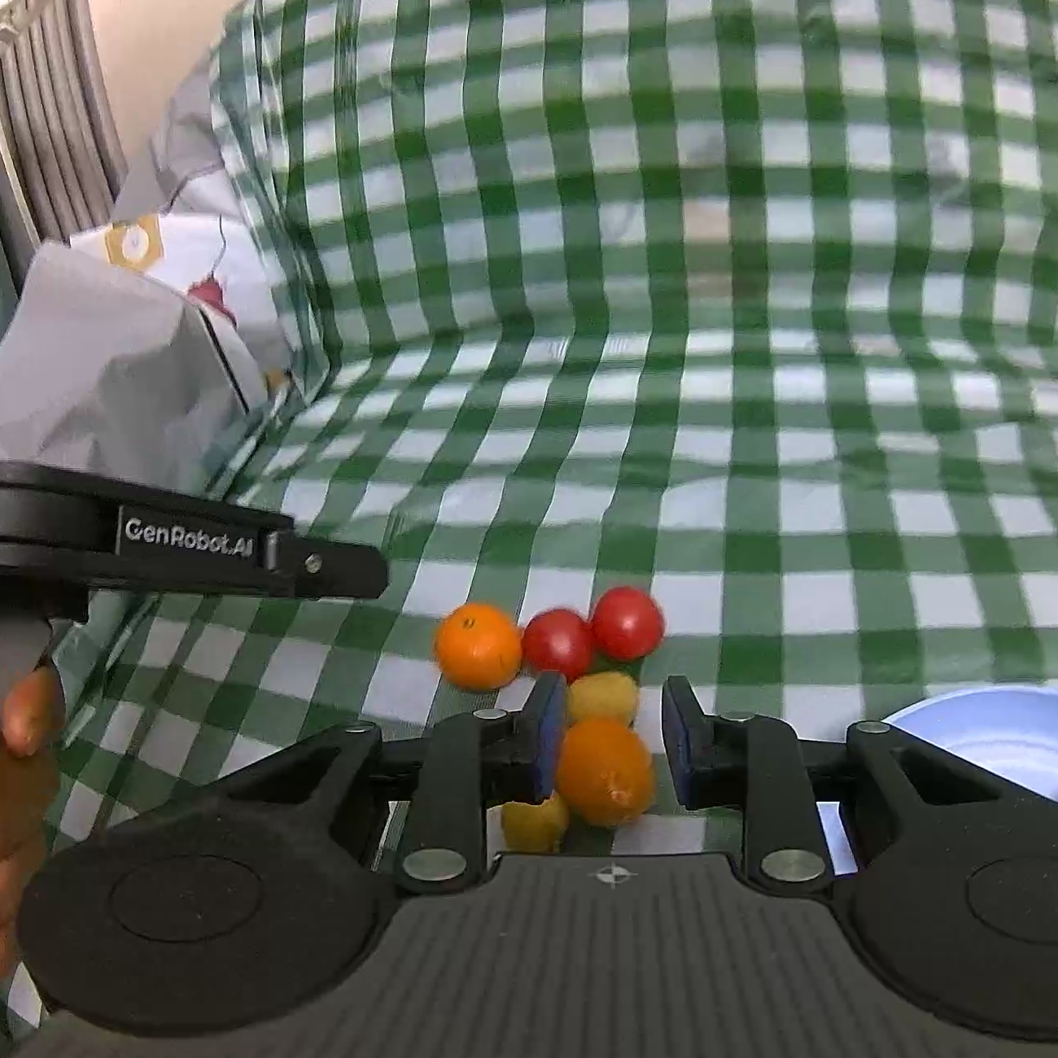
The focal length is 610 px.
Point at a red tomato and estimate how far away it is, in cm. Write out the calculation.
Location: (627, 618)
Endpoints: (610, 590), (643, 655)
Size in the image = √((643 − 610)² + (655 − 590)²) = 73 px
Physical size ≈ 3.1 cm
Depth = focal length × physical size ÷ size in the image = 610 × 3.1 ÷ 73 = 25.9 cm
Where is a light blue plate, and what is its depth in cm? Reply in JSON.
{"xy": [1056, 744], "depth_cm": 18.5}
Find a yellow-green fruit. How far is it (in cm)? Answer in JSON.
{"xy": [531, 828], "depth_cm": 19.4}
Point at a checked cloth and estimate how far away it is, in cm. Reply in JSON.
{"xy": [857, 328], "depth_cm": 42.1}
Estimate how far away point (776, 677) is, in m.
0.246
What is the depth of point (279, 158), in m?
0.385
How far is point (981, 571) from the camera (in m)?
0.261
